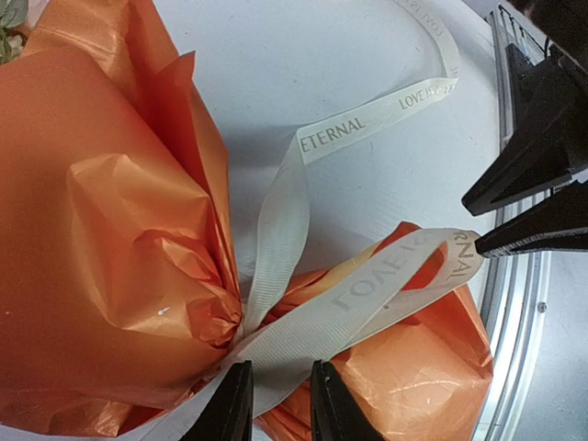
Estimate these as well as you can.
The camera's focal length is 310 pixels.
[request] depth of point (381,205)
(Unit: cm)
[reply] I'd estimate 21.0 centimeters.
[request] depth of point (391,361)
(Unit: cm)
[reply] I'd estimate 10.7 centimeters.
[request] depth of point (443,294)
(Unit: cm)
[reply] I'd estimate 11.0 centimeters.
[request] depth of point (418,328)
(Unit: cm)
[reply] I'd estimate 11.6 centimeters.
[request] depth of point (226,66)
(Unit: cm)
[reply] I'd estimate 19.9 centimeters.
[request] depth of point (517,219)
(Unit: cm)
[reply] I'd estimate 10.0 centimeters.
[request] How far off is point (371,129) from whoever took this picture, in cm?
[reply] It's about 22.3 centimeters away.
